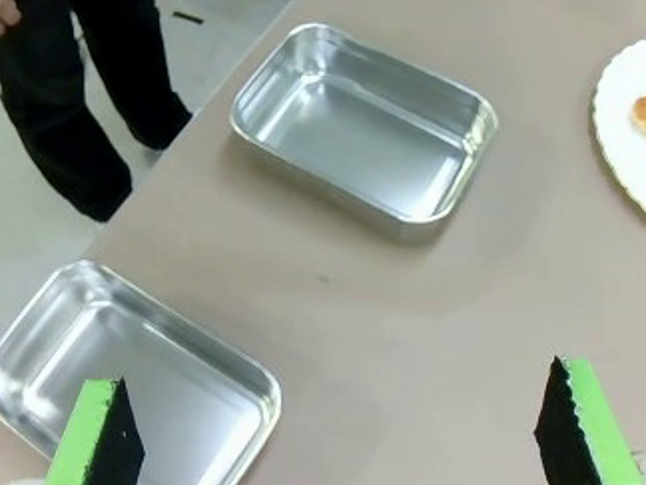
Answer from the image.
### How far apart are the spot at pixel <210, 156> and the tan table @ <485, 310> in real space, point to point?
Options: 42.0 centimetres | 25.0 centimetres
25.0 centimetres

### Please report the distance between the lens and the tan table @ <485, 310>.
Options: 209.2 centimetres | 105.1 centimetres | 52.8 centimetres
52.8 centimetres

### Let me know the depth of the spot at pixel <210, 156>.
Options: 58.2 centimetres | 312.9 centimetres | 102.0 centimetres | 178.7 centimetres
58.2 centimetres

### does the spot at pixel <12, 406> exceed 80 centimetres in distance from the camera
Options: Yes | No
No

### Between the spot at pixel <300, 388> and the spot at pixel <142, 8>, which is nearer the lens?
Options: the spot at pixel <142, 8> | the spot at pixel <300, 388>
the spot at pixel <300, 388>

